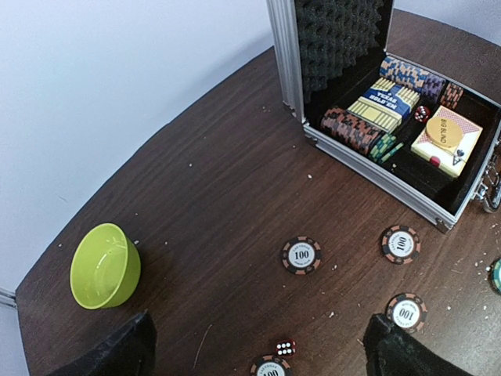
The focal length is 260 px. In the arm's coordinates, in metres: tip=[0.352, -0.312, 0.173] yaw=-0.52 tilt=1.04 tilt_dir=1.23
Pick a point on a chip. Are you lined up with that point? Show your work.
Chip: pixel (301, 252)
Going straight down, the gripper lands at: (310, 343)
Error right in the picture ~ -0.001 m
Error up in the picture ~ 0.090 m
Picture right, in the arm's axes = (cos(yaw), sin(yaw)) = (cos(-0.52), sin(-0.52)) = (0.868, -0.497)
Picture up, in the arm's axes = (-sin(yaw), cos(yaw)) = (0.497, 0.868)
Move = error right * picture right + error up * picture up = -0.001 * (0.868, -0.497) + 0.090 * (0.497, 0.868) = (0.044, 0.079) m
Target = tip + move = (0.352, -0.312) + (0.044, 0.079) = (0.396, -0.233) m
Length of the move = sqrt(0.044**2 + 0.079**2) = 0.090 m
Lined up (within 0.02 m)? 0.090 >= 0.02, so no
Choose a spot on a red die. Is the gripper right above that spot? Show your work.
Red die: pixel (286, 348)
Going straight down, the gripper lands at: (310, 343)
Error right in the picture ~ -0.020 m
Error up in the picture ~ -0.005 m
Picture right, in the arm's axes = (cos(yaw), sin(yaw)) = (cos(-0.52), sin(-0.52)) = (0.868, -0.497)
Picture up, in the arm's axes = (-sin(yaw), cos(yaw)) = (0.497, 0.868)
Move = error right * picture right + error up * picture up = -0.020 * (0.868, -0.497) + (-0.005) * (0.497, 0.868) = (-0.020, 0.006) m
Target = tip + move = (0.352, -0.312) + (-0.020, 0.006) = (0.332, -0.306) m
Length of the move = sqrt((-0.020)**2 + 0.006**2) = 0.021 m
Lined up (within 0.02 m)? 0.021 >= 0.02, so no
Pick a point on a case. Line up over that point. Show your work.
Case: pixel (331, 52)
Going straight down, the gripper lands at: (310, 343)
Error right in the picture ~ 0.075 m
Error up in the picture ~ 0.288 m
Picture right, in the arm's axes = (cos(yaw), sin(yaw)) = (cos(-0.52), sin(-0.52)) = (0.868, -0.497)
Picture up, in the arm's axes = (-sin(yaw), cos(yaw)) = (0.497, 0.868)
Move = error right * picture right + error up * picture up = 0.075 * (0.868, -0.497) + 0.288 * (0.497, 0.868) = (0.208, 0.213) m
Target = tip + move = (0.352, -0.312) + (0.208, 0.213) = (0.560, -0.099) m
Length of the move = sqrt(0.208**2 + 0.213**2) = 0.298 m
Lined up already (within 0.02 m)? 0.298 >= 0.02, so no
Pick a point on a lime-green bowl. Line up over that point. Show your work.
Lime-green bowl: pixel (105, 273)
Going straight down, the gripper lands at: (310, 343)
Error right in the picture ~ -0.270 m
Error up in the picture ~ 0.078 m
Picture right, in the arm's axes = (cos(yaw), sin(yaw)) = (cos(-0.52), sin(-0.52)) = (0.868, -0.497)
Picture up, in the arm's axes = (-sin(yaw), cos(yaw)) = (0.497, 0.868)
Move = error right * picture right + error up * picture up = -0.270 * (0.868, -0.497) + 0.078 * (0.497, 0.868) = (-0.196, 0.202) m
Target = tip + move = (0.352, -0.312) + (-0.196, 0.202) = (0.156, -0.110) m
Length of the move = sqrt((-0.196)**2 + 0.202**2) = 0.281 m
Lined up already (within 0.02 m)? 0.281 >= 0.02, so no
